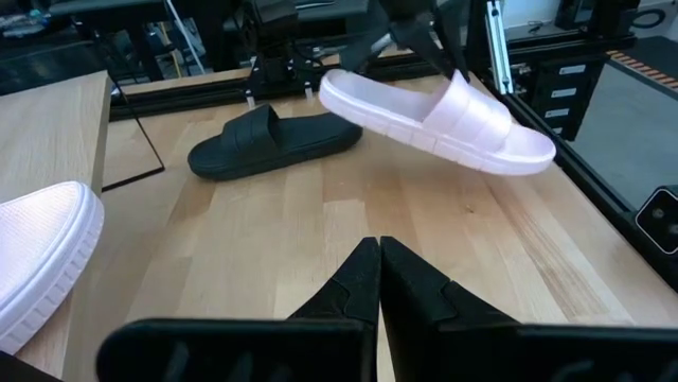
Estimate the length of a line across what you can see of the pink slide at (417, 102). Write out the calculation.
Real size ~ 23.6 cm
Endpoints: (331, 70), (554, 153)
Size in pixels = sqrt((554 - 331)**2 + (153 - 70)**2) = 238 px
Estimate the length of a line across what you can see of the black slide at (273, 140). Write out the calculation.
Real size ~ 8.6 cm
Endpoints: (264, 105), (280, 166)
Size in pixels = sqrt((280 - 264)**2 + (166 - 105)**2) = 63 px
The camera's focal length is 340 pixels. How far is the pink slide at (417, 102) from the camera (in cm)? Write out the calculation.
Depth = focal length * real size / size in pixels = 340 * 23.6 / 238 = 33.7 cm
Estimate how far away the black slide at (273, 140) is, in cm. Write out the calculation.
Depth = focal length * real size / size in pixels = 340 * 8.6 / 63 = 46.4 cm
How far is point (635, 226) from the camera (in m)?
0.310
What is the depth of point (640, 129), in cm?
175.7
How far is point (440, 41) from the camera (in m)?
0.355
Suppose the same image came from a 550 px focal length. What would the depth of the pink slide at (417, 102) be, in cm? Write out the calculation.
Depth = focal length * real size / size in pixels = 550 * 23.6 / 238 = 54.5 cm
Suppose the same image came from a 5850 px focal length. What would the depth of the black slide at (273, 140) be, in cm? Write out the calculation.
Depth = focal length * real size / size in pixels = 5850 * 8.6 / 63 = 798.6 cm
